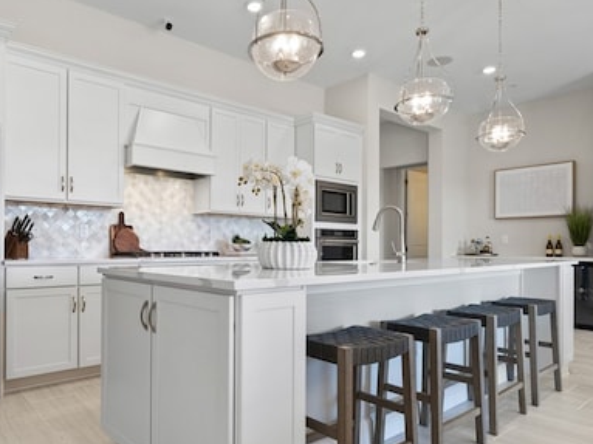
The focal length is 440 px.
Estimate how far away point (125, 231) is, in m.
4.035
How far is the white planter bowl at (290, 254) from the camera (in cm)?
191.2
